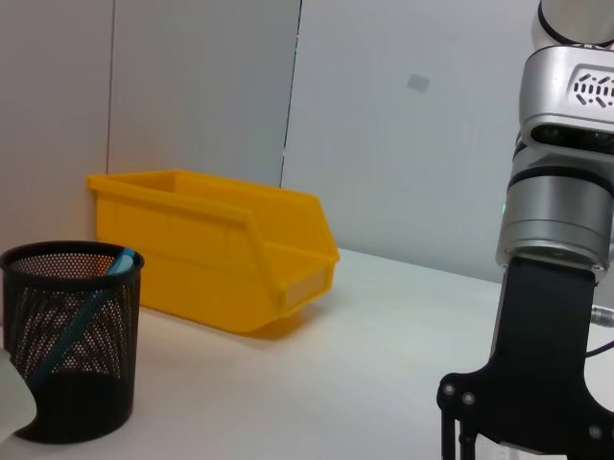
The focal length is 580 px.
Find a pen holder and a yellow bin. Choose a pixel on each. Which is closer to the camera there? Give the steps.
Pen holder: pixel (71, 316), depth ≈ 33.2 cm
Yellow bin: pixel (240, 253), depth ≈ 50.3 cm
Compare the depths: 33.2 < 50.3
Closer: pen holder
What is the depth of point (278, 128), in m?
0.91
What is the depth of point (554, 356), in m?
0.27
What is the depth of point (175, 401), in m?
0.41
